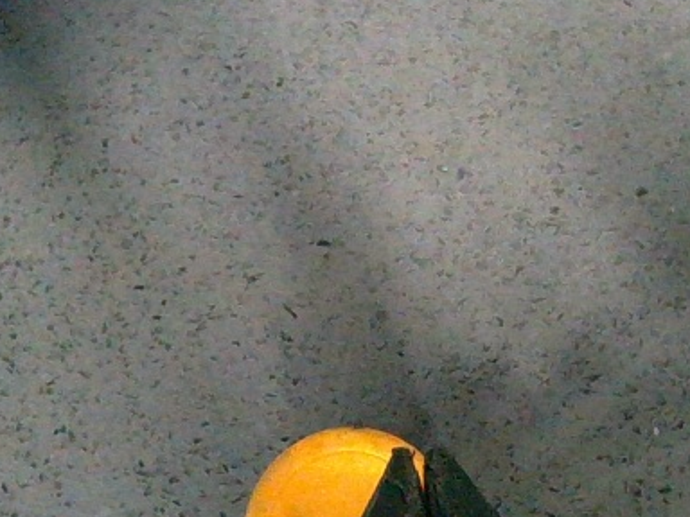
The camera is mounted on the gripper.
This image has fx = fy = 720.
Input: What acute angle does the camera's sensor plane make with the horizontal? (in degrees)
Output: 27
